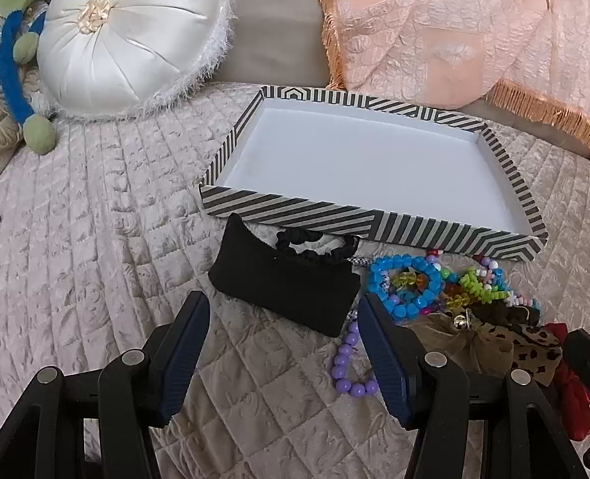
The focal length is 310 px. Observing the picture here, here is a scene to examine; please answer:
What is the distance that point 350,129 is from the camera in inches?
14.93

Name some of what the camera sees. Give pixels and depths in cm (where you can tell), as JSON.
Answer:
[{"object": "purple bead string", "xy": [344, 360]}, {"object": "green-and-blue soft toy", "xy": [21, 43]}, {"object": "round white satin cushion", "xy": [131, 33], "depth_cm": 32.5}, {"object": "black pouch", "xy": [286, 281], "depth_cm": 20.2}, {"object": "striped black-and-white tray", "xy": [339, 219], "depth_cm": 24.5}, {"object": "blue bead bracelet", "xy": [407, 281]}]

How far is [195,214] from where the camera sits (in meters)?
0.283

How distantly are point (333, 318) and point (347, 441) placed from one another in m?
0.082

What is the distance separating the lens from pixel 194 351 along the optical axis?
0.094 meters

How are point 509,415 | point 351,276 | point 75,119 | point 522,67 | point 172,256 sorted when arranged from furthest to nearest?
point 75,119 > point 522,67 > point 172,256 > point 351,276 > point 509,415

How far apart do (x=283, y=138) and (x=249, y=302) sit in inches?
8.80

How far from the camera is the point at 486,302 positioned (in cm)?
19.8

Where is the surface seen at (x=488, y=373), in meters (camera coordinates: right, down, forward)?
(0.129, 0.090, 0.162)

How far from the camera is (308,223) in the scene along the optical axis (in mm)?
256

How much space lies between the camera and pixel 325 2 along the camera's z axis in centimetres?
38.7

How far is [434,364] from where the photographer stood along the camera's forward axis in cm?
7.4

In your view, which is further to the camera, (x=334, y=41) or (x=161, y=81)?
(x=334, y=41)

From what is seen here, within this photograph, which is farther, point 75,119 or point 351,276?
point 75,119

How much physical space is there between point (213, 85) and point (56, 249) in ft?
1.321

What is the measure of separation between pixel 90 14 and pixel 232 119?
31.4 cm

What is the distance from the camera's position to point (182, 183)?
310mm

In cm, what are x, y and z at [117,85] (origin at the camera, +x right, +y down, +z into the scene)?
(-25.6, -22.2, 35.3)
